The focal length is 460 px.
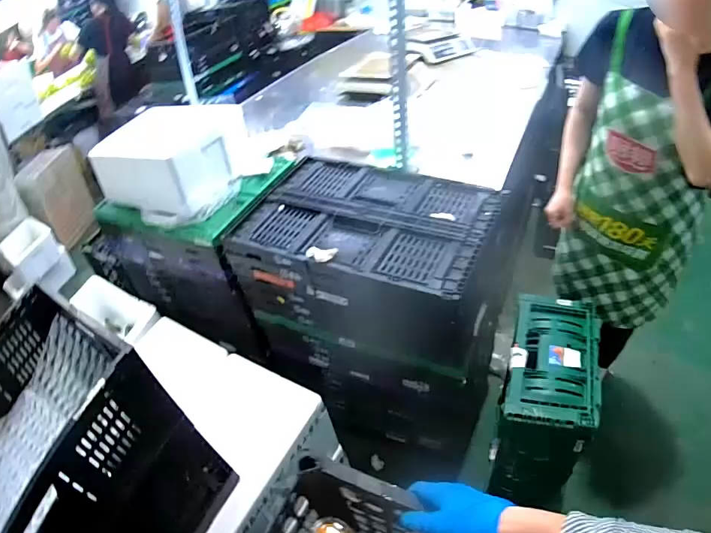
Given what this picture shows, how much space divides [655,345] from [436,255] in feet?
5.796

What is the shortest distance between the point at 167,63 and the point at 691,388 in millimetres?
4368

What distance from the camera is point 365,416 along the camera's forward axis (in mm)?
1434

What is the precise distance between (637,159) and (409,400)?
2.984 ft

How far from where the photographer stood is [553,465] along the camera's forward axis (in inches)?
44.73

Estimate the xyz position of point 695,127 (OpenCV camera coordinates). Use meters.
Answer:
(0.621, -0.279, 0.664)

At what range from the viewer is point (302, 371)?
1.480 m

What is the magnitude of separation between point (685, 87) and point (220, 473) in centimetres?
117.9

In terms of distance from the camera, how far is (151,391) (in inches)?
25.73

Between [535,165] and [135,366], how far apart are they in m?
2.206

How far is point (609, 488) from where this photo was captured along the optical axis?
1.456m

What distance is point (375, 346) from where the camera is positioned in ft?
3.729

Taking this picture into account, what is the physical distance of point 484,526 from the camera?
1.171 ft

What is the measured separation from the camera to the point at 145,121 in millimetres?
1337

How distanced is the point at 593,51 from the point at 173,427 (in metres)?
1.205

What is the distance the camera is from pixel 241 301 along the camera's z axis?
4.387ft

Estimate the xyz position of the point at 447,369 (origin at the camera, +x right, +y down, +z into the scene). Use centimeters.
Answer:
(21.3, 24.2, 105.1)

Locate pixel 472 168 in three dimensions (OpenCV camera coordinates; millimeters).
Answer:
(350, -303, 1353)
